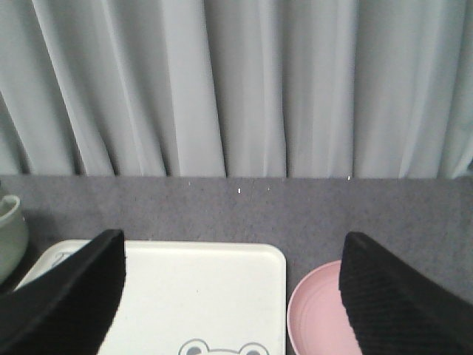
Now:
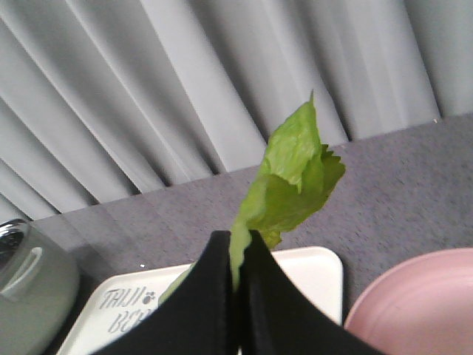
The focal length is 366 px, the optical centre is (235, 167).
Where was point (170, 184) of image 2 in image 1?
[119, 174]
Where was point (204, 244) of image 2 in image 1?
[161, 229]
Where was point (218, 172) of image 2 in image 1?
[171, 175]
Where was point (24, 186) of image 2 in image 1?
out of view
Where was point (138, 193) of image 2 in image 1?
[83, 174]
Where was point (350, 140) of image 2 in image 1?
[287, 177]
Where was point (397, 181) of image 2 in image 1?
[322, 212]
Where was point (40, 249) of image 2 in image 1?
[17, 198]
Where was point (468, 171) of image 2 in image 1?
[368, 216]
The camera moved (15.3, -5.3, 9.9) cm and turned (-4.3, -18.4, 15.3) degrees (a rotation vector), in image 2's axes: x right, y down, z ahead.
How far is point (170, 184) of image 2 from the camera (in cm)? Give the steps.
Same point in image 1: (119, 174)
Lens distortion: small
Without the rotation = (119, 174) rotated by (4.3, 18.4, -15.3) degrees = (241, 161)
Shift in x = 241 - 170 = 71 px
Pixels from centre = 241 - 235 = 6 px
Depth = (focal length · move right - pixels from centre · move ahead) / shift = (366 · 15.3 - 6 · 9.9) / 71 = (5599.8 - 59.4) / 71 = 5540.4 / 71 = 78.0 cm
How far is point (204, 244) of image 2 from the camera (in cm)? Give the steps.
Same point in image 1: (161, 229)
Lens distortion: small
Without the rotation = (161, 229) rotated by (4.3, 18.4, -15.3) degrees = (294, 202)
Shift in x = 294 - 204 = 90 px
Pixels from centre = 294 - 235 = 59 px
Depth = (focal length · move right - pixels from centre · move ahead) / shift = (366 · 15.3 - 59 · 9.9) / 90 = (5599.8 - 584.1) / 90 = 5015.7 / 90 = 55.7 cm
